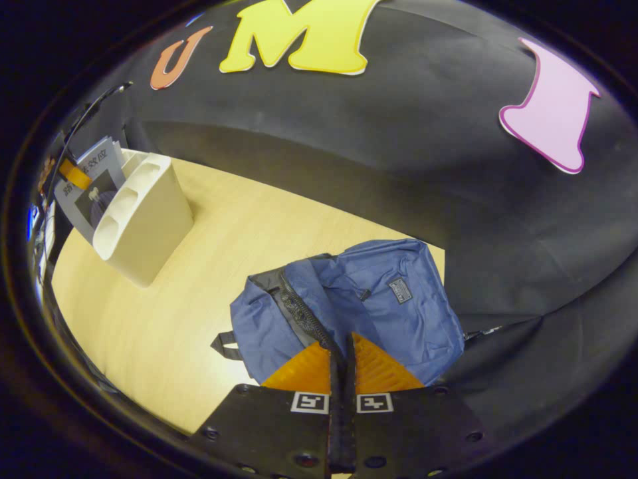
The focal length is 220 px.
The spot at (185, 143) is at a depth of 48 cm.
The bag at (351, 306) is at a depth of 32 cm.
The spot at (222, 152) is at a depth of 48 cm.
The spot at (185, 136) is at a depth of 45 cm.
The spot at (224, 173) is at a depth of 54 cm.
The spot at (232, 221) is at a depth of 45 cm.
